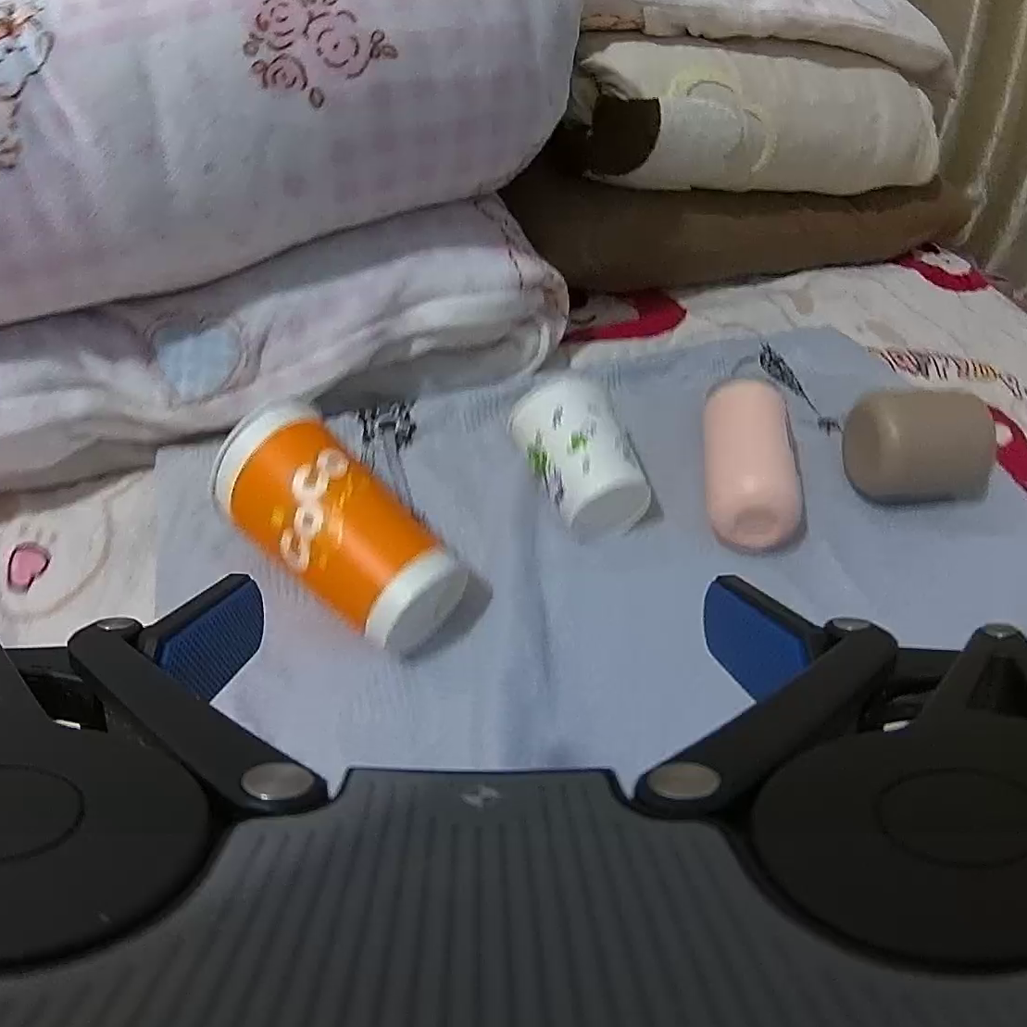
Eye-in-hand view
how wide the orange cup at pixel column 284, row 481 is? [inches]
A gripper closing on the orange cup at pixel column 284, row 481 needs an opening of about 2.6 inches.
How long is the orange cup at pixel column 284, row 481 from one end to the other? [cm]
The physical length of the orange cup at pixel column 284, row 481 comes to roughly 15.2 centimeters.
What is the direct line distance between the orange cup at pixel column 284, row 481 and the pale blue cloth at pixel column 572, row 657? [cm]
The direct distance between the orange cup at pixel column 284, row 481 and the pale blue cloth at pixel column 572, row 657 works out to 17.6 centimeters.
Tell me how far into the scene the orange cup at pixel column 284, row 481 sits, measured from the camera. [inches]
The camera is separated from the orange cup at pixel column 284, row 481 by 13.6 inches.
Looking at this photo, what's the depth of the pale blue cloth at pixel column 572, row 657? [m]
From the viewpoint of this photo, the pale blue cloth at pixel column 572, row 657 is 0.347 meters away.
